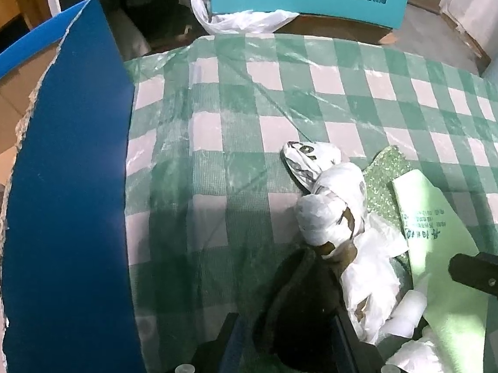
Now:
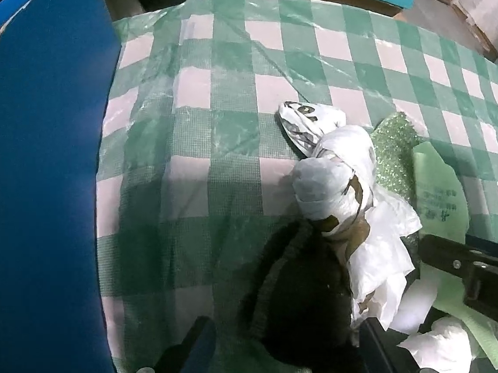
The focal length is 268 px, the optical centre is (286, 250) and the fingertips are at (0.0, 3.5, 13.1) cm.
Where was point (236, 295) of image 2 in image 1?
[254, 313]
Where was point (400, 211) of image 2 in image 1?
[390, 235]
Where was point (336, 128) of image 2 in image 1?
[332, 166]
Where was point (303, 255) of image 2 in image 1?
[308, 276]
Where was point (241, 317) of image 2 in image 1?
[255, 335]
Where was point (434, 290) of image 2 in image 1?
[424, 301]
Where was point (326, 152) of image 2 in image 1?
[323, 189]
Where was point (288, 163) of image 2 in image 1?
[293, 196]
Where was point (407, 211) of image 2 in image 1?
[395, 235]
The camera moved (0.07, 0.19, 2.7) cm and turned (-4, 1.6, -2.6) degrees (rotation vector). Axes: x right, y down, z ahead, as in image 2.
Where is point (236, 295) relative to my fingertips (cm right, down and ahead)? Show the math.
Match in image 1: (254, 313)
Lens distortion: small
With the camera's turn undone = (254, 313) rotated by (4, -1.6, 2.6) degrees = (244, 292)
Disparity in x = 244 - 236 = 8 px, too small to triangulate
Depth ~ 13.1 cm
Right of the camera = (x - centre x) * depth / focal length = (236 - 286) * 13.1 / 268 = -2.4 cm
Down from the camera = (y - centre y) * depth / focal length = (295 - 250) * 13.1 / 268 = 2.2 cm
Offset = (right, down, depth) - fingertips = (-2.4, 2.2, 13.1) - (0.0, 3.5, 13.1) = (-2.4, -1.3, 0.0) cm
Would the fingertips close on that exact spot? maybe
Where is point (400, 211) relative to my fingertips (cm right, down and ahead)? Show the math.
Match in image 1: (390, 235)
Lens distortion: too large to triangulate
Depth ~ 12.1 cm
Right of the camera ~ 5.6 cm
Down from the camera ~ -1.9 cm
Offset = (right, down, depth) - fingertips = (5.6, -1.9, 12.1) - (0.0, 3.5, 13.1) = (5.6, -5.4, -1.0) cm
Would the fingertips close on that exact spot? no
